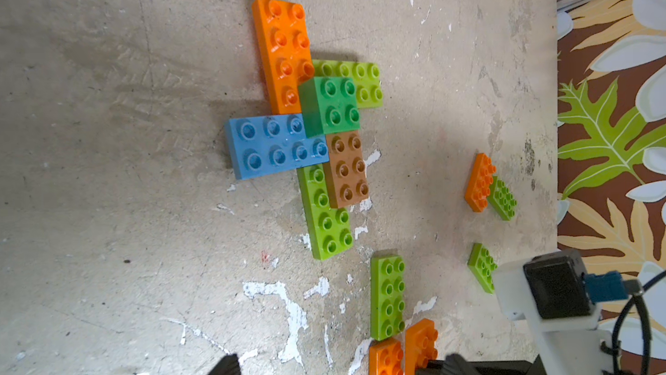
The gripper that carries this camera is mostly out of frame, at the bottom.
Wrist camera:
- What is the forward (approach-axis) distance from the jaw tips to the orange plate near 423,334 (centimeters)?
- 12 cm
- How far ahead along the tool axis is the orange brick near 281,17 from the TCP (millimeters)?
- 151 mm
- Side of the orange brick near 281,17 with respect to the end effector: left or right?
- left
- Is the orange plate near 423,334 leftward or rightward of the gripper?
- right
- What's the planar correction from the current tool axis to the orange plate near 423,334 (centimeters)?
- right by 7 cm, down by 12 cm
